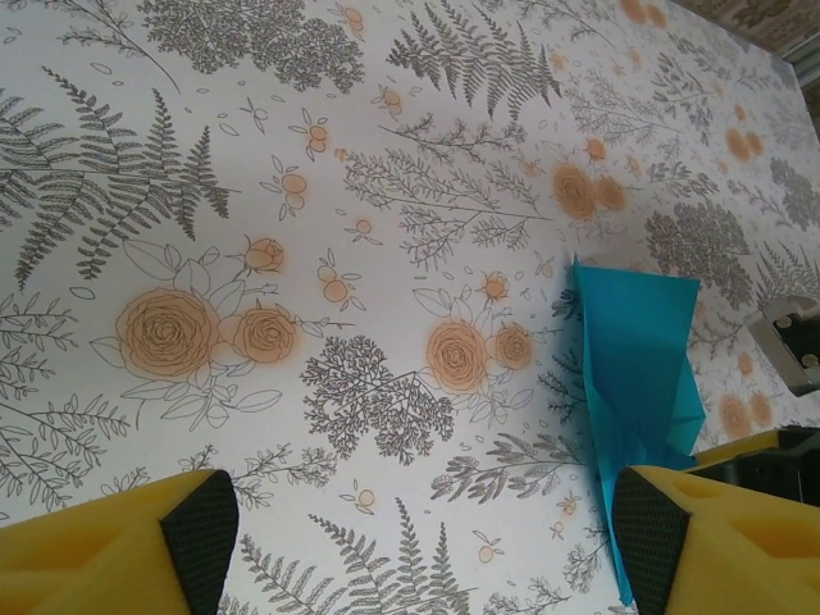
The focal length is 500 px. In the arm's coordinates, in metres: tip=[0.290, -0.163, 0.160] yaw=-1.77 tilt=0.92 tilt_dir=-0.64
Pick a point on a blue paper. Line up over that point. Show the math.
Blue paper: at (645, 404)
Going straight down, the gripper lands at: (256, 491)
Offset right in the picture ≈ 0.230 m
Offset up in the picture ≈ 0.049 m
Picture right, in the arm's axes = (cos(yaw), sin(yaw)) = (cos(-1.77), sin(-1.77)) = (-0.198, -0.980)
Picture up, in the arm's axes = (-sin(yaw), cos(yaw)) = (0.980, -0.198)
Move = offset right * picture right + offset up * picture up = 0.230 * (-0.198, -0.980) + 0.049 * (0.980, -0.198) = (0.002, -0.235) m
Goal = tip + move = (0.290, -0.163) + (0.002, -0.235) = (0.292, -0.398) m
Length of the move = sqrt(0.002^2 + (-0.235)^2) = 0.235 m
Already lined up (within 0.02 m)? 0.235 >= 0.02, so no
